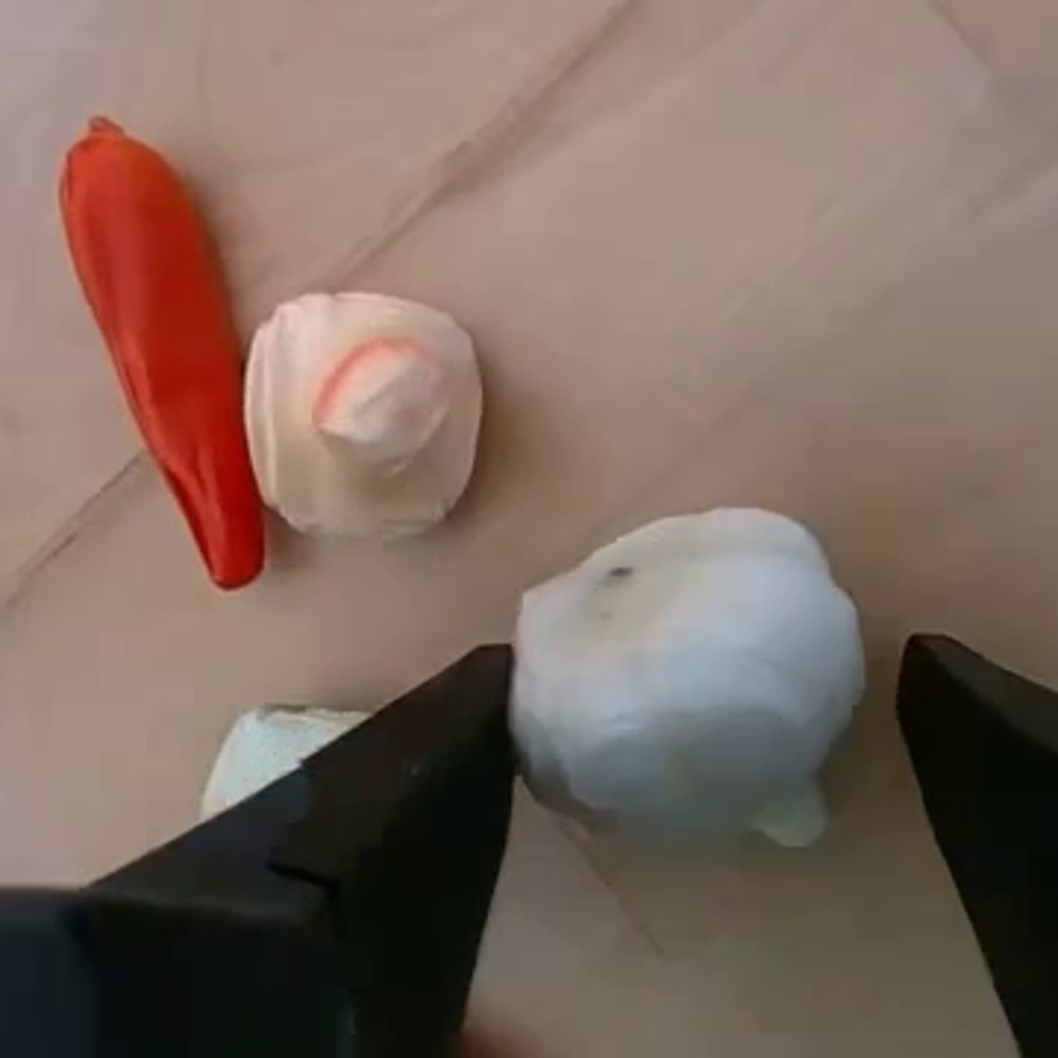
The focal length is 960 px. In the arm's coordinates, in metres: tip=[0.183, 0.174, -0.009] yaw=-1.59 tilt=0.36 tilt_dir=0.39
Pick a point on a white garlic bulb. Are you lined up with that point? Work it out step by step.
White garlic bulb: at (689, 674)
Spot straight below the gripper: (712, 705)
Offset right in the picture ≈ -0.001 m
Offset up in the picture ≈ 0.007 m
Picture right, in the arm's axes = (cos(yaw), sin(yaw)) = (cos(-1.59), sin(-1.59)) = (-0.019, -1.000)
Picture up, in the arm's axes = (-sin(yaw), cos(yaw)) = (1.000, -0.019)
Move = offset right * picture right + offset up * picture up = -0.001 * (-0.019, -1.000) + 0.007 * (1.000, -0.019) = (0.007, 0.001) m
New position = tip + move = (0.183, 0.174) + (0.007, 0.001) = (0.190, 0.175) m
Distance to move = sqrt(0.007^2 + 0.001^2) = 0.007 m
Lined up (within 0.02 m)? 0.007 < 0.02, so yes
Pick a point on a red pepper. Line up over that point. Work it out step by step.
Red pepper: at (160, 336)
Spot straight below the gripper: (712, 705)
Offset right in the picture ≈ -0.065 m
Offset up in the picture ≈ 0.043 m
Picture right, in the arm's axes = (cos(yaw), sin(yaw)) = (cos(-1.59), sin(-1.59)) = (-0.019, -1.000)
Picture up, in the arm's axes = (-sin(yaw), cos(yaw)) = (1.000, -0.019)
Move = offset right * picture right + offset up * picture up = -0.065 * (-0.019, -1.000) + 0.043 * (1.000, -0.019) = (0.044, 0.064) m
New position = tip + move = (0.183, 0.174) + (0.044, 0.064) = (0.227, 0.238) m
Distance to move = sqrt(0.044^2 + 0.064^2) = 0.078 m
Lined up before moving (within 0.02 m)? 0.078 >= 0.02, so no
